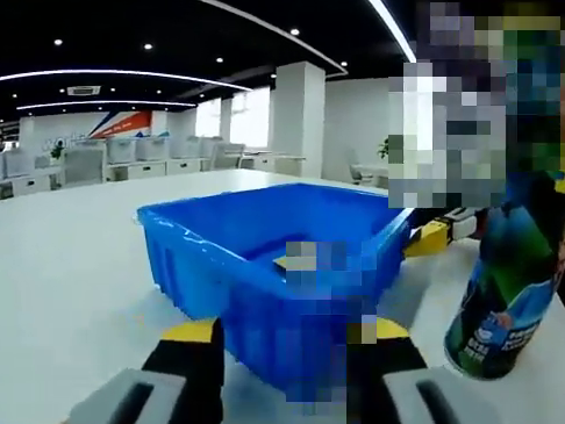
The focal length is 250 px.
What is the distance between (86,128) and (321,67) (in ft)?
22.382

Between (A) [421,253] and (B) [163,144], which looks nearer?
(A) [421,253]

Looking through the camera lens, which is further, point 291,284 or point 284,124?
point 284,124

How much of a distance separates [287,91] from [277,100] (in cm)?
29.9

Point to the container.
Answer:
(503, 303)

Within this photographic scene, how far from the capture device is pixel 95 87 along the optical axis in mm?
4085

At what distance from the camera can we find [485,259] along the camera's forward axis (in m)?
0.100

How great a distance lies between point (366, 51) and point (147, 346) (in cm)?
466.9

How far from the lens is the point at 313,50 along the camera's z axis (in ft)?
11.392

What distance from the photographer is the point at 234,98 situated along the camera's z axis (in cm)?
563.1

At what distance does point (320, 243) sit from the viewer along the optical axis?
30.7cm

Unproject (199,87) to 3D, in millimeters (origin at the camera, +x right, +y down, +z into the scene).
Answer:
(-2187, -3227, 5555)

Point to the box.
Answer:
(254, 266)

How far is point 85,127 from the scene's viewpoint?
5271 millimetres

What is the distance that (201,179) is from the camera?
0.851m

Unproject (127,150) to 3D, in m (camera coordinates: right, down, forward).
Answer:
(-1.400, -0.539, 1.837)

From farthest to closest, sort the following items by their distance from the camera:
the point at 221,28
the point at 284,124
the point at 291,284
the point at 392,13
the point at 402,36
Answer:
the point at 284,124 → the point at 221,28 → the point at 402,36 → the point at 392,13 → the point at 291,284

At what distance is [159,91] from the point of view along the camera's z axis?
546.5 cm

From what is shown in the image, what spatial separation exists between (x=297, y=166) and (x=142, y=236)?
377.0cm
